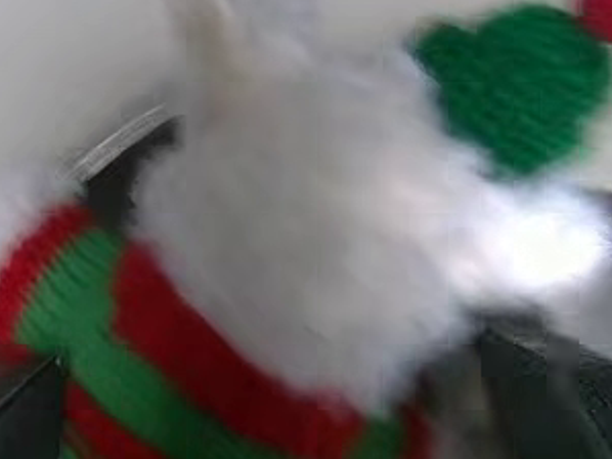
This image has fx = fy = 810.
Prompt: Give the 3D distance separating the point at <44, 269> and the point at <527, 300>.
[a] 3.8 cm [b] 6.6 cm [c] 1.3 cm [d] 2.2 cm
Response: [b]

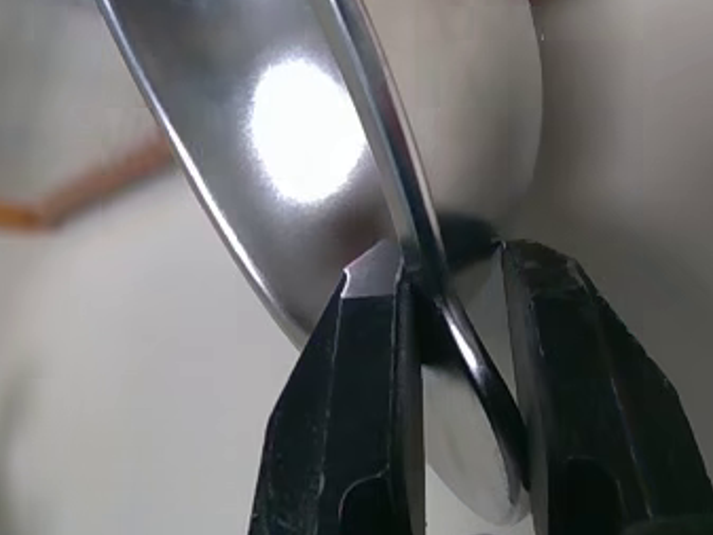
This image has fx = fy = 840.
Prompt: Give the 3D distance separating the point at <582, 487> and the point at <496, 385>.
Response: 1.9 cm.

